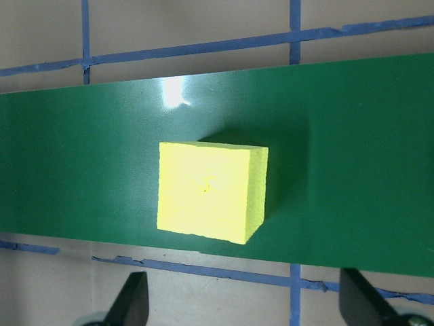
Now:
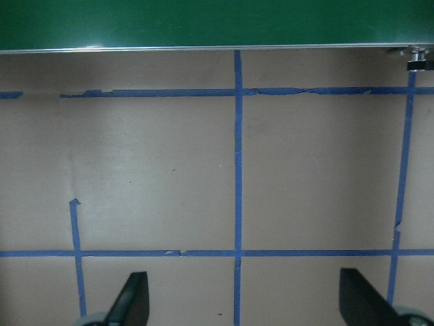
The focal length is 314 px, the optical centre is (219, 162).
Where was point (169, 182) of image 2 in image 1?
out of view
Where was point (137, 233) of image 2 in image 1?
out of view
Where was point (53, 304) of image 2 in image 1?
out of view
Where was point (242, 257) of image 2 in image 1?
out of view
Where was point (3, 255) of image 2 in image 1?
out of view
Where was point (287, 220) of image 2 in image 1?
out of view
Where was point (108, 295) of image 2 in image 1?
out of view
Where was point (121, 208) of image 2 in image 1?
out of view
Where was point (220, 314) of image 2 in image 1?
out of view
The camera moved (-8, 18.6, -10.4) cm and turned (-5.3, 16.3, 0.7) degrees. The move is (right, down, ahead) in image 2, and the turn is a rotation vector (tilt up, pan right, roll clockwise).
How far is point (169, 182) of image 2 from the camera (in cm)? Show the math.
Same point in image 1: out of view, so can't triangulate
Depth ≈ 46.9 cm
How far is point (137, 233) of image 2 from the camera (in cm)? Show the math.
Same point in image 1: out of view, so can't triangulate
Depth ≈ 48.6 cm
